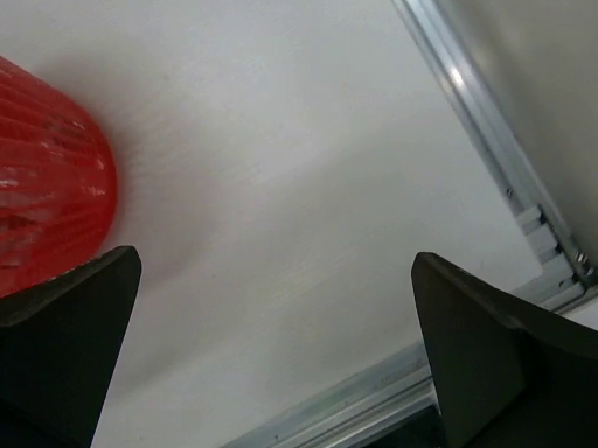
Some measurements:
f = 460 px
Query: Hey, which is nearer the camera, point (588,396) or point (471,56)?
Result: point (588,396)
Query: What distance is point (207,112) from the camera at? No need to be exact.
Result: 38 cm
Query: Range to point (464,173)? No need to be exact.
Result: 38 cm
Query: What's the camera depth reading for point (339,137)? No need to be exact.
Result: 38 cm
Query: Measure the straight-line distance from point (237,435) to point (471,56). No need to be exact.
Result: 39 cm
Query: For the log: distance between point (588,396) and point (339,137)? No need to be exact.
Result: 33 cm
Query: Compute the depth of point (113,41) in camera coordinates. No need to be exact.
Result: 37 cm
